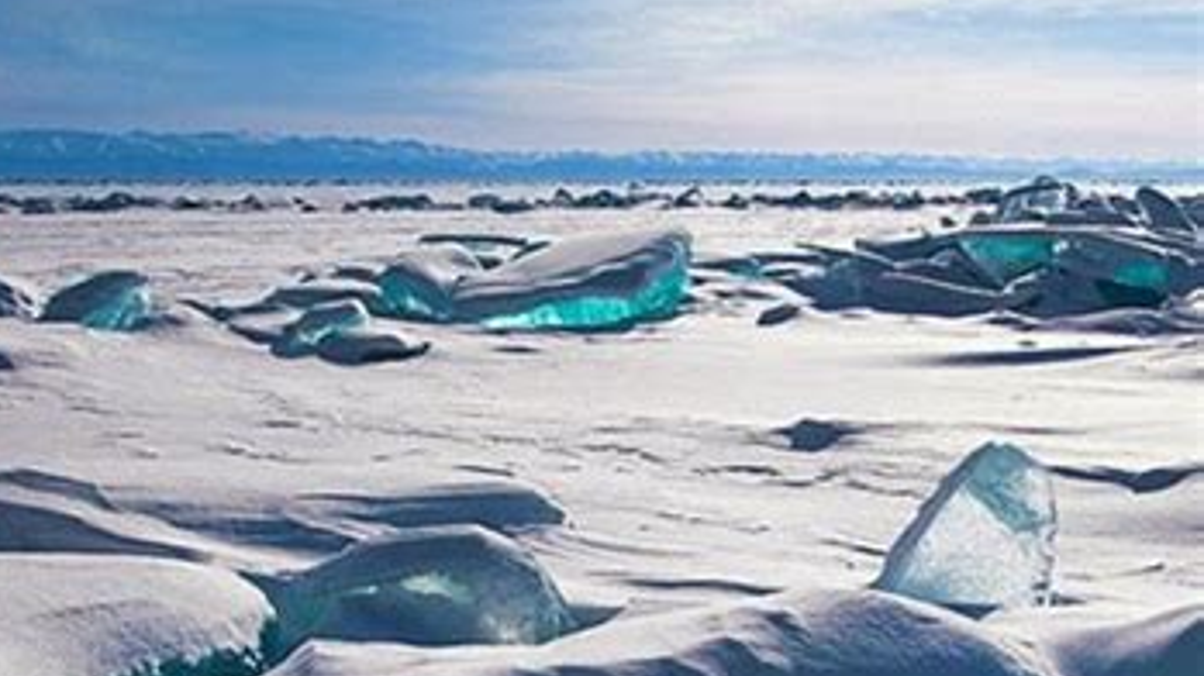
Judging by the image, how wide do you think the small ice chunk on horizon at (981, 536) is? Measure in m. Tell me briefly.
I'd estimate 0.34 metres.

